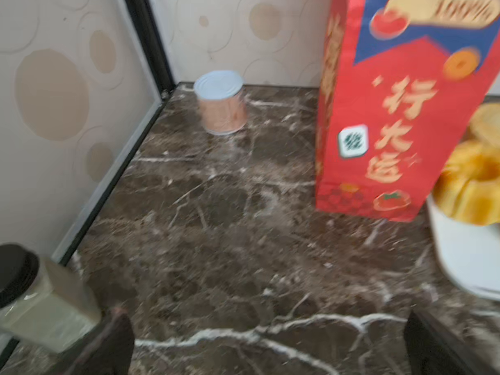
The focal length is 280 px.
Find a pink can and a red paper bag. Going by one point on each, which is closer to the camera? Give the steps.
Pink can: at (222, 102), depth ≈ 39.7 cm
Red paper bag: at (403, 74), depth ≈ 20.9 cm
Compare the depths: 20.9 < 39.7
Closer: red paper bag
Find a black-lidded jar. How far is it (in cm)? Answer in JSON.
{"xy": [19, 296], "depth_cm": 19.3}
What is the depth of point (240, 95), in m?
0.41
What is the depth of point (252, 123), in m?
0.45
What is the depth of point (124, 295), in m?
0.28
